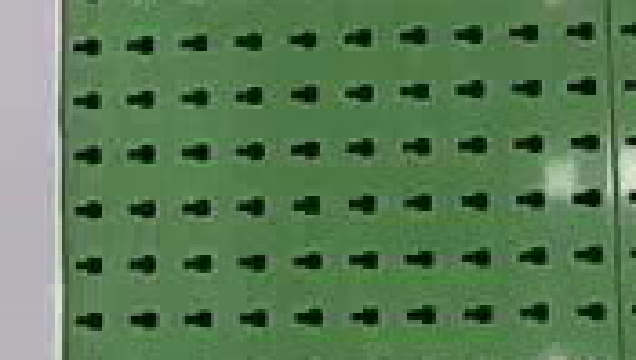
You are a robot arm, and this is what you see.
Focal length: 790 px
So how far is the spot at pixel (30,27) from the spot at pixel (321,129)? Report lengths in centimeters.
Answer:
~27.7 centimetres
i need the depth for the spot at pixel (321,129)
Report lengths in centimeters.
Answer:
~71.0 centimetres
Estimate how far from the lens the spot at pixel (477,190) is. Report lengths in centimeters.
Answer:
~69.9 centimetres
